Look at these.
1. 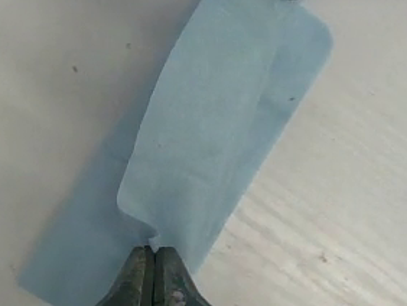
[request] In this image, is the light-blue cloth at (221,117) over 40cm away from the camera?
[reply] nope
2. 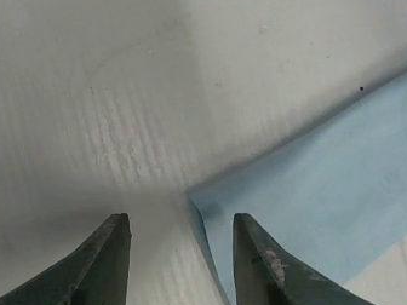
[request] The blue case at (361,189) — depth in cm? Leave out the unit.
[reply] 19.5
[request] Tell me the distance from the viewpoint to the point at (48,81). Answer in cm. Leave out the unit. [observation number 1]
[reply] 19.3
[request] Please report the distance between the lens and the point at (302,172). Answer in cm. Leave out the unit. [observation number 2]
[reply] 17.9
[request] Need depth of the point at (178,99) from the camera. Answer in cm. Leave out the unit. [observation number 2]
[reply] 15.7
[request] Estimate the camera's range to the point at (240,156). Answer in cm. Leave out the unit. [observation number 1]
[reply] 19.5
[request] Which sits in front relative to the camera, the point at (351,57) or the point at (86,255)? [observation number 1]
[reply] point at (86,255)
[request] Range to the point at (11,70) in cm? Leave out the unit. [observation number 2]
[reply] 13.4
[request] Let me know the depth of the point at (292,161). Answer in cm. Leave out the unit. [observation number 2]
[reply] 17.6
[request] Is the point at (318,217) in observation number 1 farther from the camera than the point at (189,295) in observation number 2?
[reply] yep
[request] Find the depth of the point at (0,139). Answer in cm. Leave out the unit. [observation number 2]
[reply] 13.4
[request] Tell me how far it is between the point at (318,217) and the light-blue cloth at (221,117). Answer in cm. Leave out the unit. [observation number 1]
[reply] 5.2
